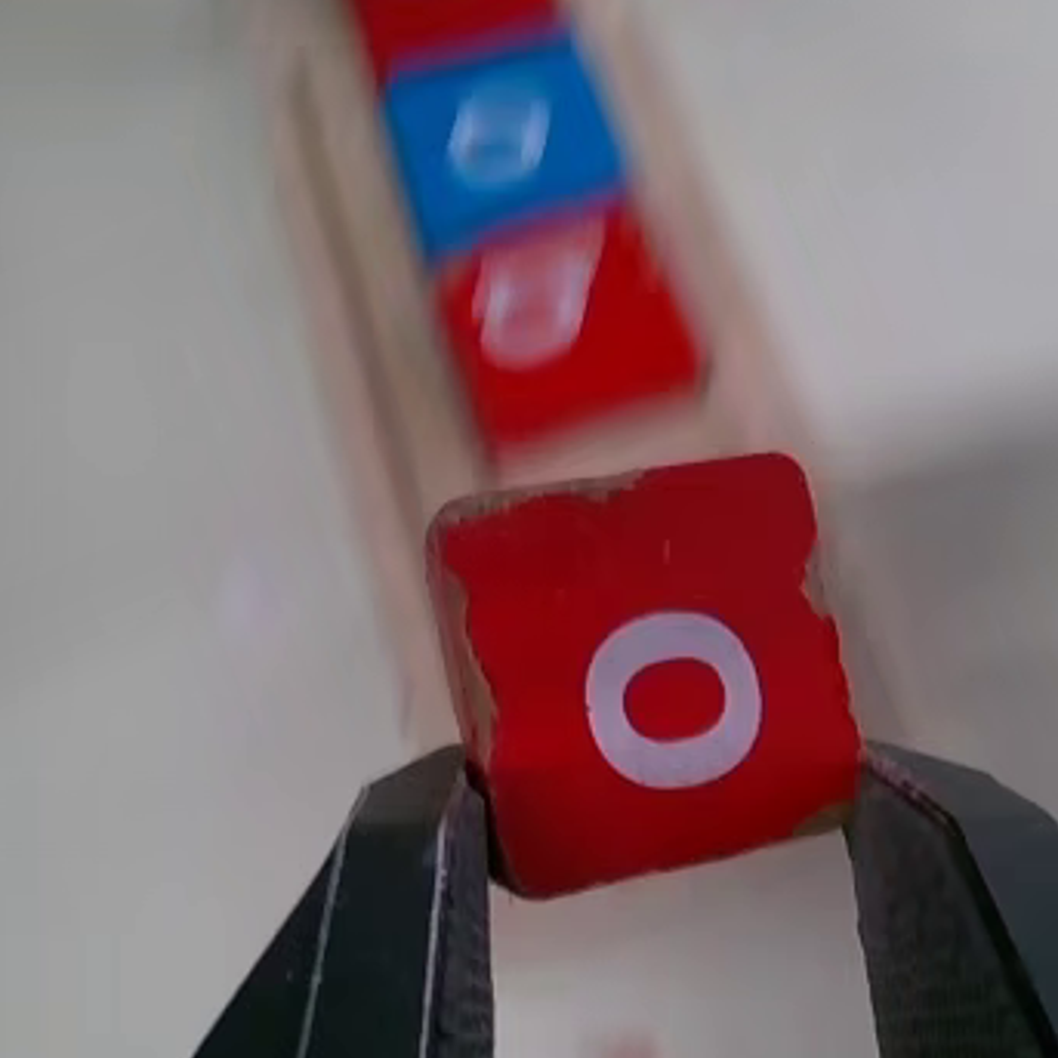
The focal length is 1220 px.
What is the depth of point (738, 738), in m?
0.095
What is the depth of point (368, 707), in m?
0.161
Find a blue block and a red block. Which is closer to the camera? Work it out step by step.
Blue block: at (504, 140), depth ≈ 17.7 cm
Red block: at (636, 627), depth ≈ 9.6 cm
Compare the depths: 9.6 < 17.7
Closer to the camera: red block
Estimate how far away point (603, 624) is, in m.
0.096
